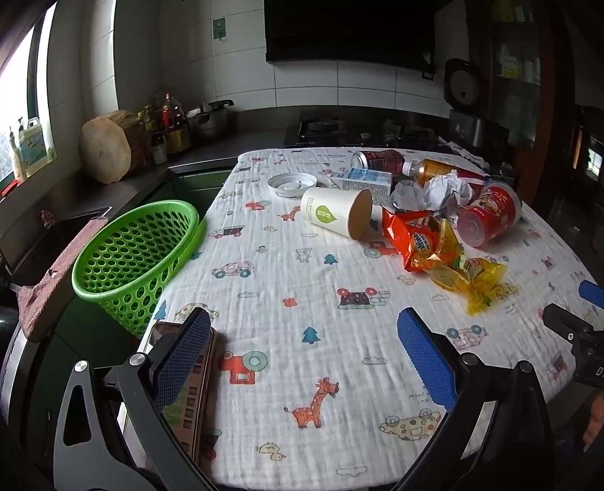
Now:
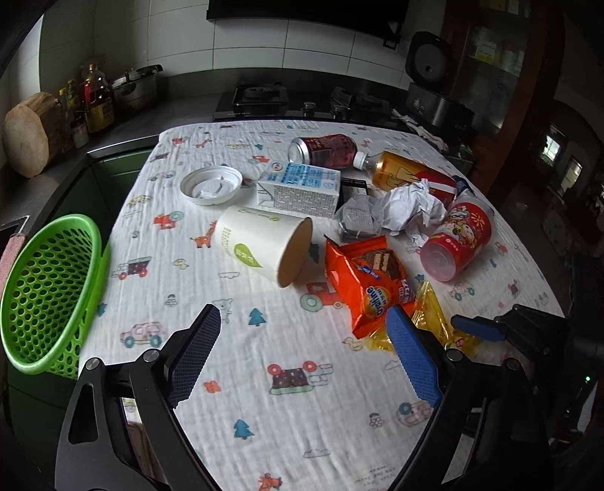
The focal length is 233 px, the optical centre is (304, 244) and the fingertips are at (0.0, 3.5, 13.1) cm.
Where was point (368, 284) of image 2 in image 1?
[413, 231]
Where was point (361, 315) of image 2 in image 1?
[410, 254]
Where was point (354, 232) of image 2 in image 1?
[403, 209]
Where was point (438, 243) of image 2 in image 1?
[468, 212]
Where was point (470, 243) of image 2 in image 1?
[495, 211]
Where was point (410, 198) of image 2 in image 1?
[444, 183]
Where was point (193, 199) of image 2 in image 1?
[278, 191]
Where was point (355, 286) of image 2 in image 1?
[405, 234]
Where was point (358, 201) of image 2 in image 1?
[405, 186]
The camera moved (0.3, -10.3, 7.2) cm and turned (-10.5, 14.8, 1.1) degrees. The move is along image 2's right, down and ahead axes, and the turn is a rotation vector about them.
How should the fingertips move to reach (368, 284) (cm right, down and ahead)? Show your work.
Match in image 1: (413, 231)
Lens distortion: small
With the camera's turn undone = (413, 231) rotated by (10.5, -14.8, -1.1) degrees = (347, 188)
Parallax in y = 188 − 284 = -96 px
Pixels from centre = 188 − 244 = -56 px
Depth = (focal length × move down − pixels from centre × move ahead) / parallax = (233 × (-10.3) − (-56) × 7.2) / (-96) = (-2399.9 − (-403.2)) / (-96) = -1996.7 / (-96) = 20.8 cm
Right of the camera ≈ 5.9 cm
Down from the camera ≈ 3.7 cm
Offset = (right, down, depth) − fingertips = (5.9, 3.7, 20.8) − (0.0, 3.5, 13.1) = (5.9, 0.2, 7.7) cm
If I closed now, would that point be between the fingertips? no
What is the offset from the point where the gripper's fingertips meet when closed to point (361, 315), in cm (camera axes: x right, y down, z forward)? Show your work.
Match in image 1: (410, 254)
Lens distortion: small
With the camera's turn undone = (410, 254) rotated by (10.5, -14.8, -1.1) degrees = (344, 210)
Parallax in y = 210 − 315 = -105 px
Pixels from centre = 210 − 244 = -34 px
Depth = (focal length × move down − pixels from centre × move ahead) / parallax = (233 × (-10.3) − (-34) × 7.2) / (-105) = (-2399.9 − (-244.8)) / (-105) = -2155.1 / (-105) = 20.5 cm
Right of the camera ≈ 5.4 cm
Down from the camera ≈ 6.6 cm
Offset = (right, down, depth) − fingertips = (5.4, 6.6, 20.5) − (0.0, 3.5, 13.1) = (5.4, 3.1, 7.4) cm
If I closed now, would that point be between the fingertips? no
